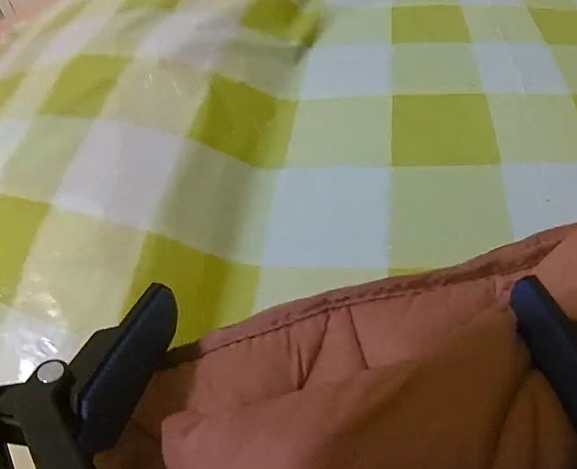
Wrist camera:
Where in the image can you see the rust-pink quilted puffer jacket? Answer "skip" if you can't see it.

[408, 397]

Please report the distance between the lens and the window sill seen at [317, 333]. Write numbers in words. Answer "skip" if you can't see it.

skip

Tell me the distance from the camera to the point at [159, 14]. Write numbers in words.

Ten inches.

